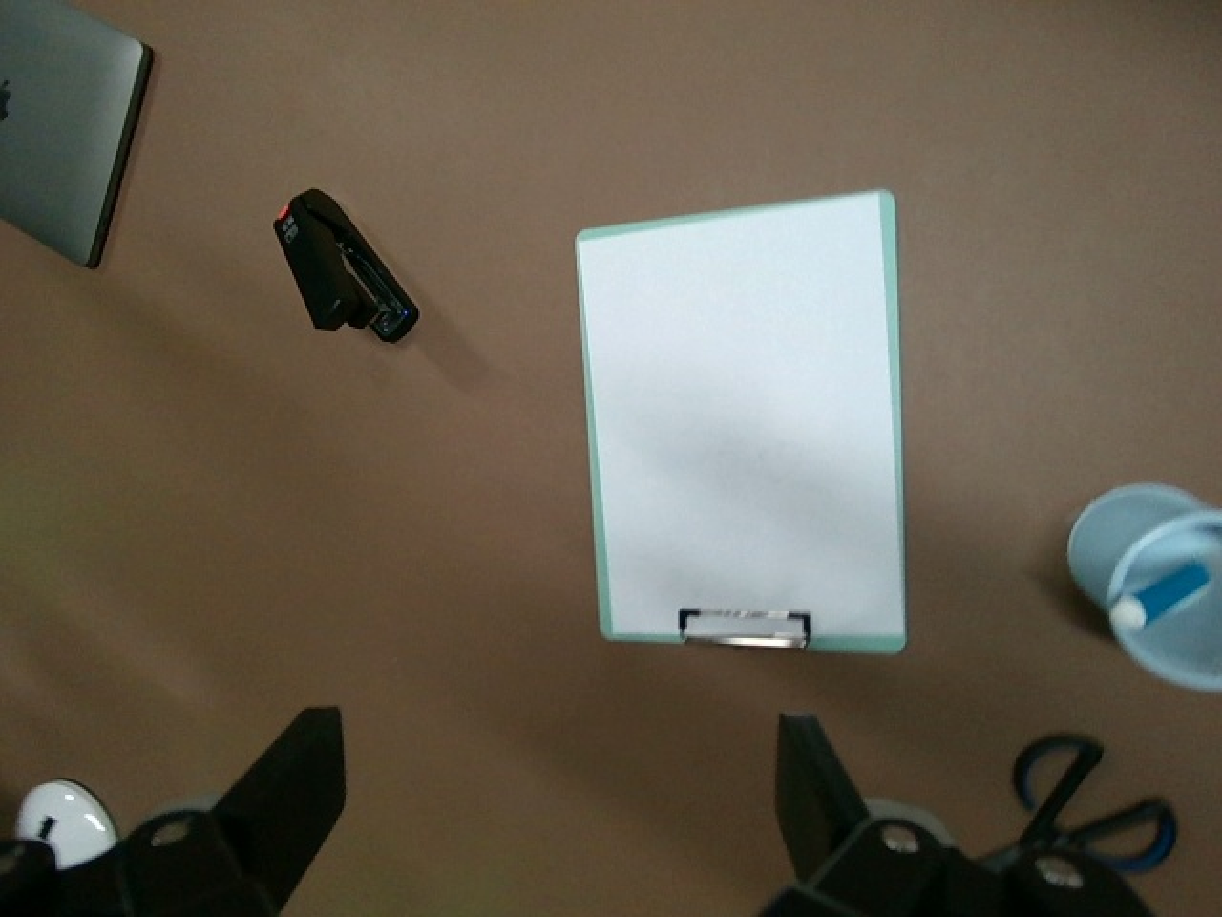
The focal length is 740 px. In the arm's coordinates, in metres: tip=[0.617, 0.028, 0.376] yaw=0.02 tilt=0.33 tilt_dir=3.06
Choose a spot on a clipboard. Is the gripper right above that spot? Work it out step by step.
Clipboard: at (739, 329)
Spot straight below the gripper: (768, 501)
Offset right in the image ≈ -0.020 m
Offset up in the image ≈ 0.120 m
Image right, in the arm's axes = (cos(yaw), sin(yaw)) = (cos(0.02), sin(0.02)) = (1.000, 0.020)
Image up, in the arm's axes = (-sin(yaw), cos(yaw)) = (-0.020, 1.000)
Move = offset right × image right + offset up × image up = -0.020 × (1.000, 0.020) + 0.120 × (-0.020, 1.000) = (-0.022, 0.120) m
Target = tip + move = (0.617, 0.028) + (-0.022, 0.120) = (0.595, 0.148) m
Length of the move = √((-0.022)² + 0.120²) = 0.122 m
Lined up (within 0.02 m)? 0.122 ≥ 0.02, so no
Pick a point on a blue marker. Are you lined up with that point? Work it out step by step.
Blue marker: at (1138, 610)
Spot straight below the gripper: (768, 501)
Offset right in the image ≈ 0.192 m
Offset up in the image ≈ -0.033 m
Image right, in the arm's axes = (cos(yaw), sin(yaw)) = (cos(0.02), sin(0.02)) = (1.000, 0.020)
Image up, in the arm's axes = (-sin(yaw), cos(yaw)) = (-0.020, 1.000)
Move = offset right × image right + offset up × image up = 0.192 × (1.000, 0.020) + (-0.033) × (-0.020, 1.000) = (0.193, -0.029) m
Target = tip + move = (0.617, 0.028) + (0.193, -0.029) = (0.810, -0.001) m
Length of the move = √(0.193² + (-0.029)²) = 0.195 m
Lined up (within 0.02 m)? 0.195 ≥ 0.02, so no
